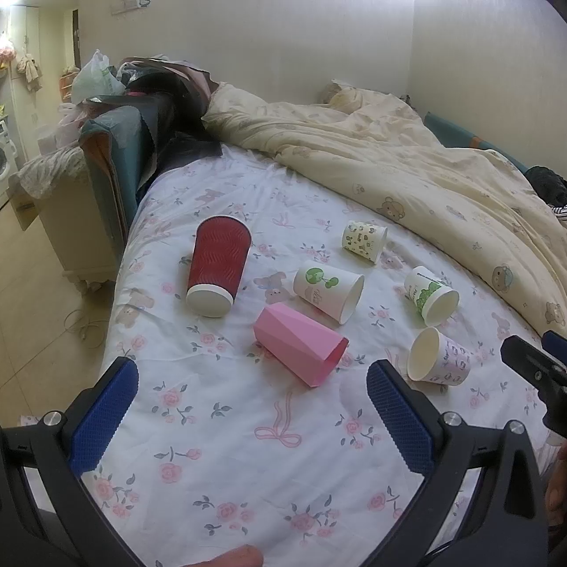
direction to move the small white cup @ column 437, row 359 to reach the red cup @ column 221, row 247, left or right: left
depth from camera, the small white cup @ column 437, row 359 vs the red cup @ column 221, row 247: closer
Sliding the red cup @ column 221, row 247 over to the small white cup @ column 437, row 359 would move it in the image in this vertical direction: down.
